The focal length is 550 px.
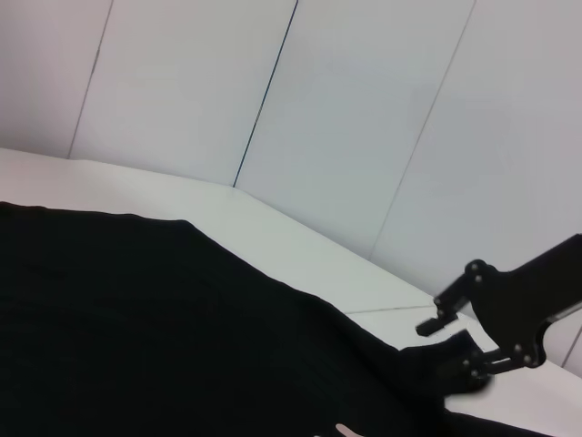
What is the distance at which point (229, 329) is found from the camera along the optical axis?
1.746 ft

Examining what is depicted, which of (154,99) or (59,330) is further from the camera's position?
(154,99)

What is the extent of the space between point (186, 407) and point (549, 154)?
0.72 m

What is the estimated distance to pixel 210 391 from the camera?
41.8 cm

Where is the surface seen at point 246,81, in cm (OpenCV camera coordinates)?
(-7.9, -29.1, 114.9)

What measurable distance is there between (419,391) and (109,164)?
70.4 cm

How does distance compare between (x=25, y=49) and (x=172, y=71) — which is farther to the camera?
(x=172, y=71)

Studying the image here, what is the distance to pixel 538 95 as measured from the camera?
0.88 metres

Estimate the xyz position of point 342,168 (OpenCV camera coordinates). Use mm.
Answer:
(113, -104, 1086)

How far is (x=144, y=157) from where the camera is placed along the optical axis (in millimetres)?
1071

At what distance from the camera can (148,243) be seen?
26.72 inches

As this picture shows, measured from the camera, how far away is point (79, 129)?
3.173 ft

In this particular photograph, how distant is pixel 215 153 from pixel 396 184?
39.3cm

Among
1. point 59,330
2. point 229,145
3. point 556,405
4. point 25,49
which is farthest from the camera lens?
point 229,145

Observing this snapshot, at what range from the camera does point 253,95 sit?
3.851ft

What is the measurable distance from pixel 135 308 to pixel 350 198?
2.103 ft

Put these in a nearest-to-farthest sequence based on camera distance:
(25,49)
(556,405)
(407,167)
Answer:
(556,405)
(25,49)
(407,167)

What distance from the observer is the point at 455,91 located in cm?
95.6

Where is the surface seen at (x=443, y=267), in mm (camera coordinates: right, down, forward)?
(275, 79, 967)

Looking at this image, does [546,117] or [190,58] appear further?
[190,58]

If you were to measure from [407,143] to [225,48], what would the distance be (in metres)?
0.40

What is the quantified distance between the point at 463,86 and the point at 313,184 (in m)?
0.34

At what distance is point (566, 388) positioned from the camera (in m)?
0.75
